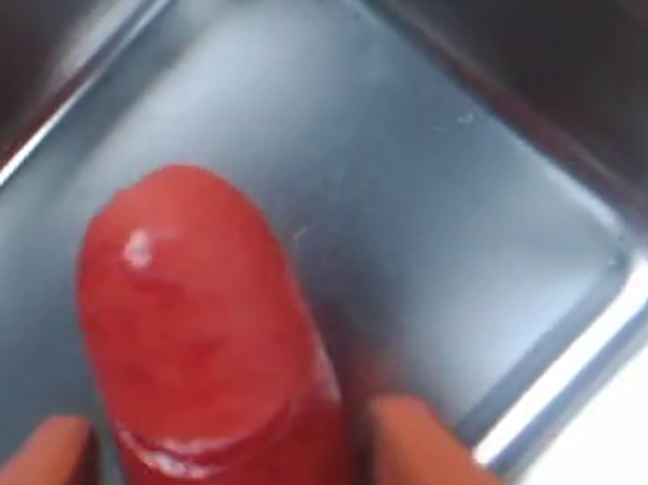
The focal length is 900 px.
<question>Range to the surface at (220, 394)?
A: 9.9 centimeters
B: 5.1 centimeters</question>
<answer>A</answer>
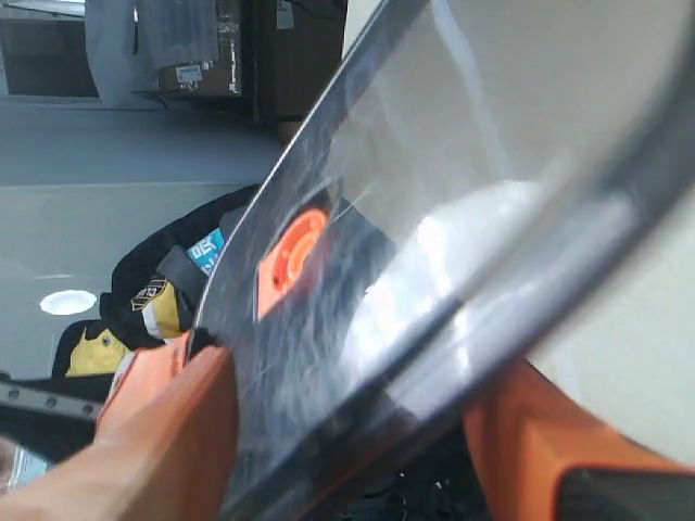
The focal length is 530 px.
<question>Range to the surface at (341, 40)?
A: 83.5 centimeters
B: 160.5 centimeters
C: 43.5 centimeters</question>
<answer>B</answer>
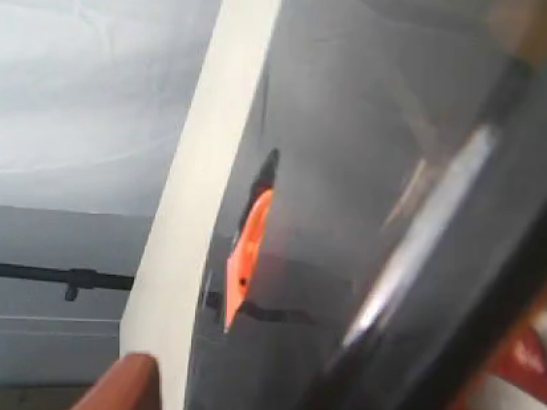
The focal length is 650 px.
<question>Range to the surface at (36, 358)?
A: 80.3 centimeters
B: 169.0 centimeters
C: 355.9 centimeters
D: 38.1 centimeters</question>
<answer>B</answer>
